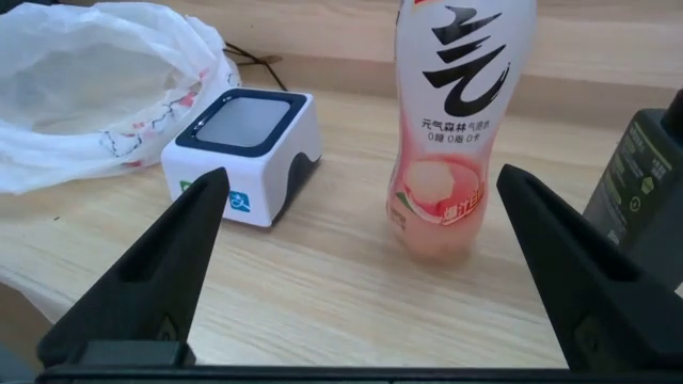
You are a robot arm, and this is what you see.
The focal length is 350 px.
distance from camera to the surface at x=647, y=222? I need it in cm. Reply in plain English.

The distance between the lens and the surface at x=647, y=222 is 17.2 cm.

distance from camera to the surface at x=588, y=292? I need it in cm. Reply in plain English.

The distance between the lens and the surface at x=588, y=292 is 7.7 cm.

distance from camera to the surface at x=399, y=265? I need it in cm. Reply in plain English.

The distance between the lens and the surface at x=399, y=265 is 25.0 cm.

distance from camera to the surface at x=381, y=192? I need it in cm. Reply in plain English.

The distance between the lens and the surface at x=381, y=192 is 31.1 cm.

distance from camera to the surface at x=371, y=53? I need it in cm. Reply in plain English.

The distance between the lens and the surface at x=371, y=53 is 57.0 cm.

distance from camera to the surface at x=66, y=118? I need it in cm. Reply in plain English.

The distance between the lens and the surface at x=66, y=118 is 46.8 cm.

